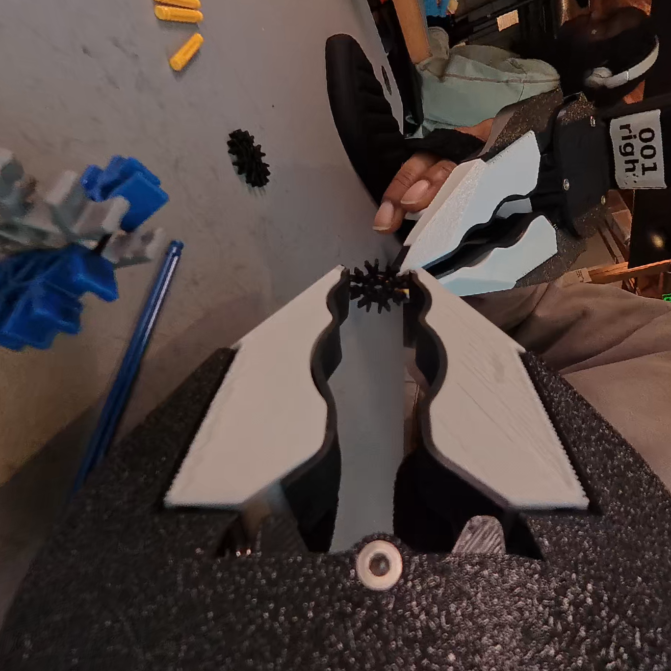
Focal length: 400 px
The estimated depth of the spare black wheel at (249, 165) from the camera is one hundred sixty-four millimetres.
The distance from the camera to the point at (198, 451) is seventy-six millimetres.
The camera is separated from the small toothed connector wheel at (377, 286) by one hundred forty-nine millimetres.
